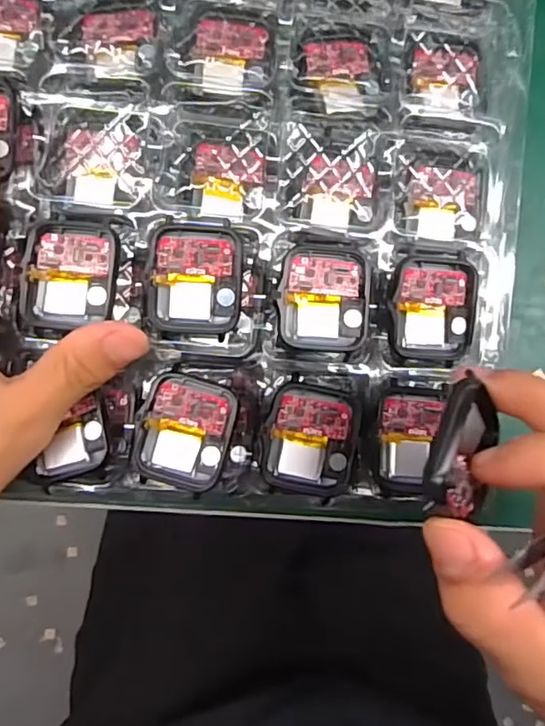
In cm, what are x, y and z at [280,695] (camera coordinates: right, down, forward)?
(0.5, 20.2, 37.8)

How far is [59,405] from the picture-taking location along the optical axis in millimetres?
215

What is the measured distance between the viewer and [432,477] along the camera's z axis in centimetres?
17.1

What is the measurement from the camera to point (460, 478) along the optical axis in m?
0.19

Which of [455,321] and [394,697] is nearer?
[455,321]

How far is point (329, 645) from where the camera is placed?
0.40 metres

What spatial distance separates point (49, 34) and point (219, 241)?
4.52 inches

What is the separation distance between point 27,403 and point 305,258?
0.12m

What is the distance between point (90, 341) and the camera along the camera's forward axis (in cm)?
20.9

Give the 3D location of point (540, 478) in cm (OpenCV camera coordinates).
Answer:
(7.7, 3.2, 16.9)

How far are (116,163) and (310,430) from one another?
0.449 ft

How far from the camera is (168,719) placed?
1.210ft

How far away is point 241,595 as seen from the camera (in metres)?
0.39

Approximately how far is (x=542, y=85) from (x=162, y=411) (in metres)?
0.25

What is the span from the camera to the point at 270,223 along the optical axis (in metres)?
0.23

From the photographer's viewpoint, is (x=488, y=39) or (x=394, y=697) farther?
(x=394, y=697)

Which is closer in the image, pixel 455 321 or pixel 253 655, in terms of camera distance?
pixel 455 321

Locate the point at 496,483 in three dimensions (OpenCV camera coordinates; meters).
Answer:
(0.068, 0.035, 0.180)

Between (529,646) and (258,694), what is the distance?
0.825 feet

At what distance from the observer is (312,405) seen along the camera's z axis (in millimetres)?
243

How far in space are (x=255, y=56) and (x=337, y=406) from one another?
0.511 ft
